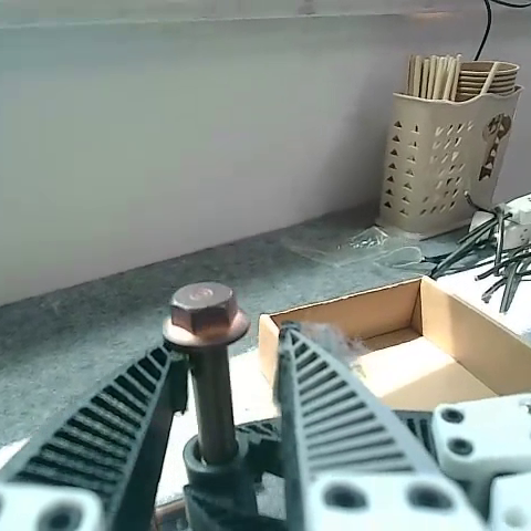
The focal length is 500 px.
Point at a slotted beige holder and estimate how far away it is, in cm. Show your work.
Pixel: (445, 149)
Edge pixels: (434, 235), (457, 101)
Size in pixels = sqrt((457 - 434)^2 + (235 - 101)^2) = 136 px
Actual size ≈ 15.2 cm
Depth = focal length * actual size / size in pixels = 500 * 15.2 / 136 = 55.9 cm
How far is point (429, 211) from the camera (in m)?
0.58
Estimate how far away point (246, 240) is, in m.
0.60
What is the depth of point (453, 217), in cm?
59.8
